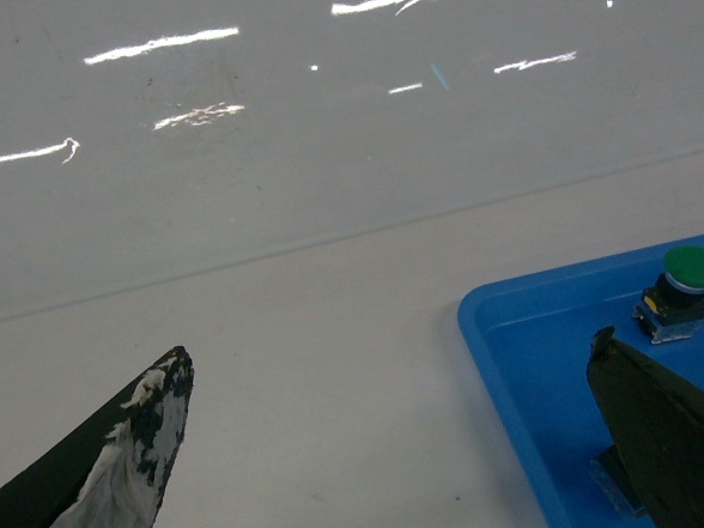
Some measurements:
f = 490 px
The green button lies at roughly 32.8 centimetres from the camera.
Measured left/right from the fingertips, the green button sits 22.4 centimetres right.
